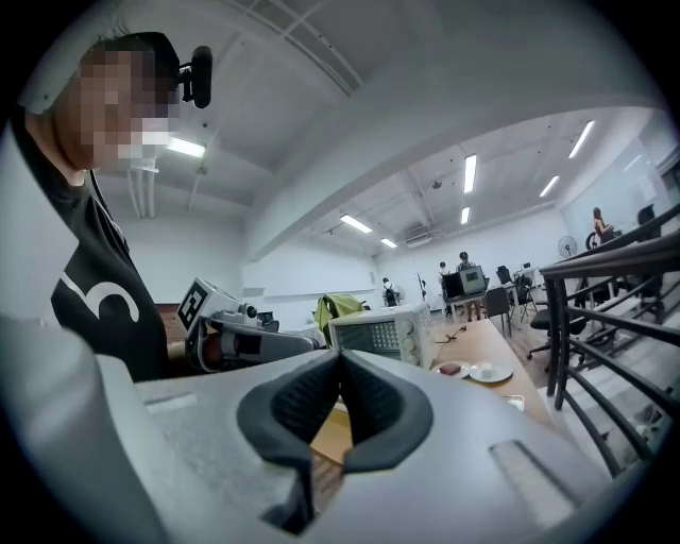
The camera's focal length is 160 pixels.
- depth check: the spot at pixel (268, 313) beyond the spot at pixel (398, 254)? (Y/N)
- N
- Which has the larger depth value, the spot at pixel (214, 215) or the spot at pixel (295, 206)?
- The spot at pixel (214, 215) is further away.
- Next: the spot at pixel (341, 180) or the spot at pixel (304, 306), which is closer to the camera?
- The spot at pixel (341, 180) is nearer.
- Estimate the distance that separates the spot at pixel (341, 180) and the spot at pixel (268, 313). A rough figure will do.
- It's about 7 ft.
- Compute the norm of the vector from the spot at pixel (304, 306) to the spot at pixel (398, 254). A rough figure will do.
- Close to 14 ft.
